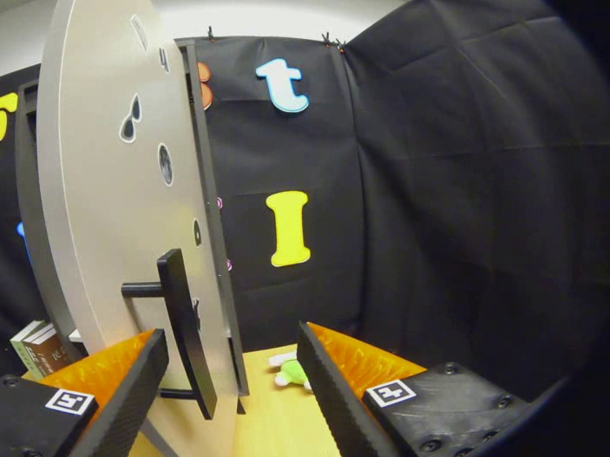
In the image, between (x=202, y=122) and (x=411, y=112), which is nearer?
(x=202, y=122)

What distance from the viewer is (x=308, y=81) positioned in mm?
1073

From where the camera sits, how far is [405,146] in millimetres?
995

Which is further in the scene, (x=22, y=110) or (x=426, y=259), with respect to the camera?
(x=426, y=259)

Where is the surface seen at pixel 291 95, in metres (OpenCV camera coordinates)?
(-0.023, -0.614, 1.047)

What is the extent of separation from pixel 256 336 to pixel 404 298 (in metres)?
0.638

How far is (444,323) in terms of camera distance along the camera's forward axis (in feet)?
3.080

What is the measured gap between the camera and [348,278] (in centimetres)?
124.3

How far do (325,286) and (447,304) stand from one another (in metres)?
0.527

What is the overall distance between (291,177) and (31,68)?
125.2 centimetres

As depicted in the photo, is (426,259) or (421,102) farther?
(426,259)

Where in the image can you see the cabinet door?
(108, 175)

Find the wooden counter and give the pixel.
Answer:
[272, 435]

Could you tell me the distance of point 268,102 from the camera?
101.4 cm

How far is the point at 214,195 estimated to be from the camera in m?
0.445

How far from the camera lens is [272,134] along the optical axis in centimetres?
103.3

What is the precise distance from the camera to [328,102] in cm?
111.5

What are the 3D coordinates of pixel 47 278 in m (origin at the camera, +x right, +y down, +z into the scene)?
(-0.494, 0.130, 0.383)

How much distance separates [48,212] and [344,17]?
66.85 inches
